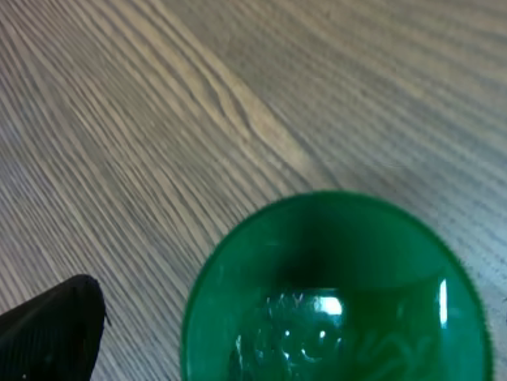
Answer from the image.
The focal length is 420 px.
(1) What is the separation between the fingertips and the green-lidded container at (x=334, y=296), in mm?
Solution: about 9 millimetres
